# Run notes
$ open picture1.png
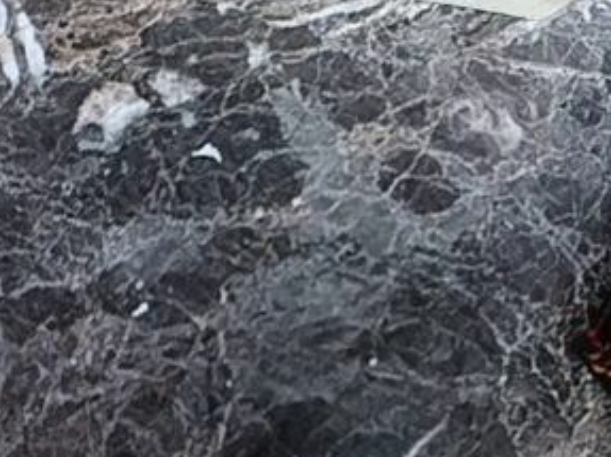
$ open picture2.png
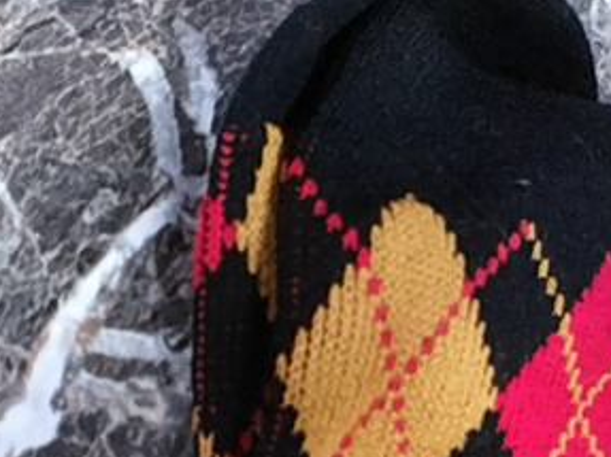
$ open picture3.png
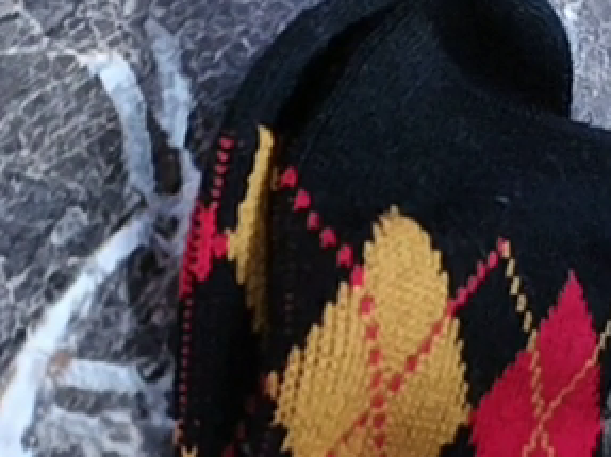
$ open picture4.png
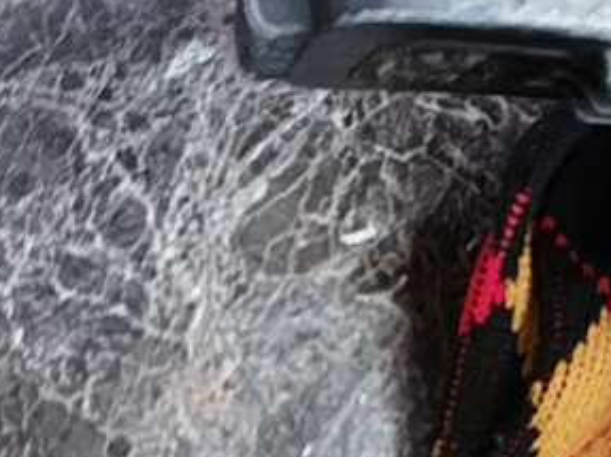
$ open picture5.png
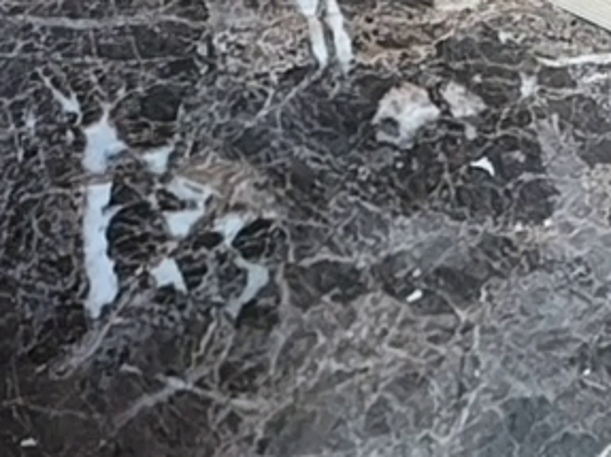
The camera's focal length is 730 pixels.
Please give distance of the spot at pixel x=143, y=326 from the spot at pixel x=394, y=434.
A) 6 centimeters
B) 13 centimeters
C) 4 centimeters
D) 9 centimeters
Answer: A) 6 centimeters
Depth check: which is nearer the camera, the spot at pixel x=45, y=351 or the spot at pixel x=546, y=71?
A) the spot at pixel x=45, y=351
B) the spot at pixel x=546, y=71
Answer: A) the spot at pixel x=45, y=351
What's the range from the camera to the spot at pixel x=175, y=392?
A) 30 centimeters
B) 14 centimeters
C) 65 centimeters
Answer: B) 14 centimeters
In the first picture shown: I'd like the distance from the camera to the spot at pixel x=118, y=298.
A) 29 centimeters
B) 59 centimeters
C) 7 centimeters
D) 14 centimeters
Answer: D) 14 centimeters
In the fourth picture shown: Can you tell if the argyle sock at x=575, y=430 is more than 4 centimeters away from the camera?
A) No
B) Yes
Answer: B) Yes
